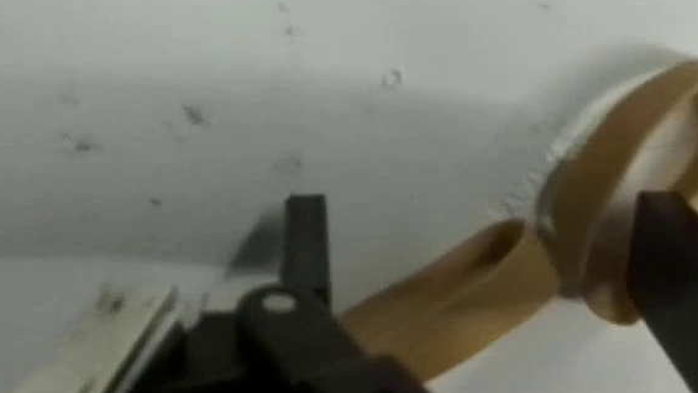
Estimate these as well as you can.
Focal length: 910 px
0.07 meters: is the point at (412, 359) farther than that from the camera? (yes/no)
yes
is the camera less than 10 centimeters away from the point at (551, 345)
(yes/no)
no
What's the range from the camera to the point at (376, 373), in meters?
0.101 meters
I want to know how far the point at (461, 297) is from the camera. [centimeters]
16.4 centimeters
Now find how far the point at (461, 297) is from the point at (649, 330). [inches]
1.3 inches
